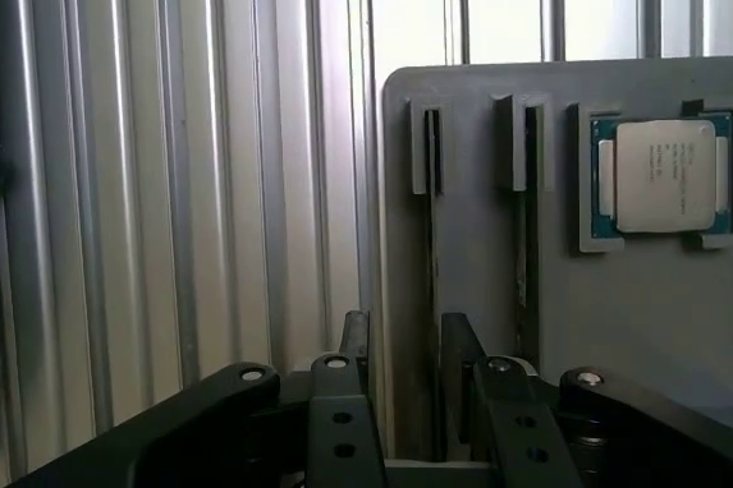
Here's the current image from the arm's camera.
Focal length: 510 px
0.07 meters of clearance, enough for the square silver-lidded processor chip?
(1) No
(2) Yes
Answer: (2)
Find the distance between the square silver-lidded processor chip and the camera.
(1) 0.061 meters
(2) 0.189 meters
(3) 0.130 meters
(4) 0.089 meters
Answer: (2)
